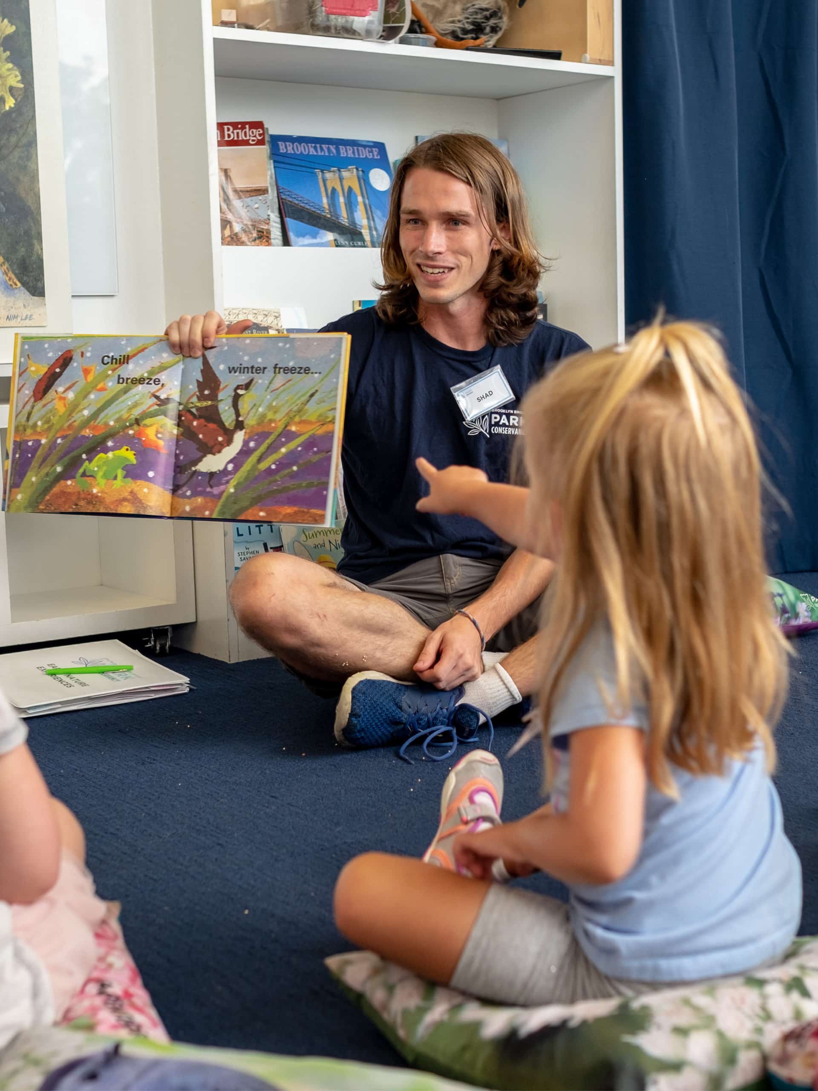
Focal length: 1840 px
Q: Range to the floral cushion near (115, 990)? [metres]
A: 1.72 metres.
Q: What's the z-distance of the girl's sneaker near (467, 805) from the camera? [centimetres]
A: 197 centimetres.
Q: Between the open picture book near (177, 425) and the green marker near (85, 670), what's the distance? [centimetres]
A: 45 centimetres.
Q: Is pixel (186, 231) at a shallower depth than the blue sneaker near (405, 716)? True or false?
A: False.
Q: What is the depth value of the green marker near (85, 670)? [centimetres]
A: 275 centimetres.
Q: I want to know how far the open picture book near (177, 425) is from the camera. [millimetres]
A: 2514 millimetres.
